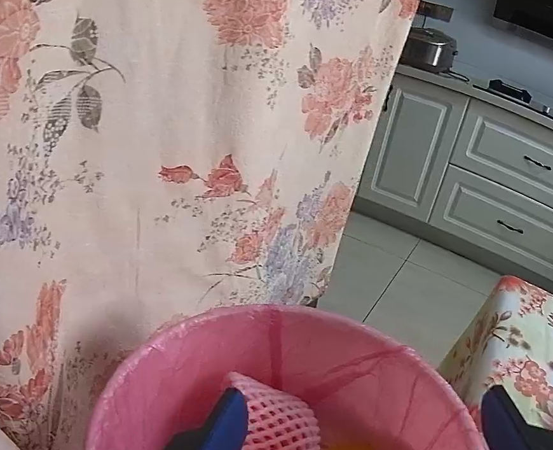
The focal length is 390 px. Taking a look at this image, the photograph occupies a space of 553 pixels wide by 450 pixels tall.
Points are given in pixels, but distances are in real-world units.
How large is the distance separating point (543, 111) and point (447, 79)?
454 mm

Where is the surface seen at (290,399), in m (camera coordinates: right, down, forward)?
(0.007, 0.136, 0.289)

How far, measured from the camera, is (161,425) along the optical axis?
0.260 meters

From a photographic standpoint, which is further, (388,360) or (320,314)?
(320,314)

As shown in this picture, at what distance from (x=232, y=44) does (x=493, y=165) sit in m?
1.551

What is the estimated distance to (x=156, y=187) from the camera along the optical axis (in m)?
0.314

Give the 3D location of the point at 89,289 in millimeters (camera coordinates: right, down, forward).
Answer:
(-149, 43, 282)

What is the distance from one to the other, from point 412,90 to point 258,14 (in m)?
1.515

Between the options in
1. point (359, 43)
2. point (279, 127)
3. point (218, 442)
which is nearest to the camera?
point (218, 442)

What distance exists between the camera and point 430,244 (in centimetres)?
181.5

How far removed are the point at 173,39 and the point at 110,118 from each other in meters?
0.073

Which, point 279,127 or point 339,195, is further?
point 339,195

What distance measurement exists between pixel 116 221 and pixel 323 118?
306 millimetres

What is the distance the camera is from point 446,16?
1.856 meters

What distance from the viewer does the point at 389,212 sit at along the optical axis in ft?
6.174

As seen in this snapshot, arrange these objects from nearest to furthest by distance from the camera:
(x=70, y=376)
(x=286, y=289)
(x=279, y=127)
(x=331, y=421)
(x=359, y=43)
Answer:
1. (x=70, y=376)
2. (x=331, y=421)
3. (x=279, y=127)
4. (x=359, y=43)
5. (x=286, y=289)

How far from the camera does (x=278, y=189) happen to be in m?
0.466

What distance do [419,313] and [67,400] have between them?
1.330 meters

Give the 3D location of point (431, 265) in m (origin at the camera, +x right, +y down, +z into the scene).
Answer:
(0.689, 0.173, 1.652)

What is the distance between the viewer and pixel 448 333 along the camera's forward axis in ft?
4.170

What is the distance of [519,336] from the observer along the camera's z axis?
386mm

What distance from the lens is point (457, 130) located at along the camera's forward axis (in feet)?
5.112

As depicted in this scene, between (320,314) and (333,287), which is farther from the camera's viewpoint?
(333,287)
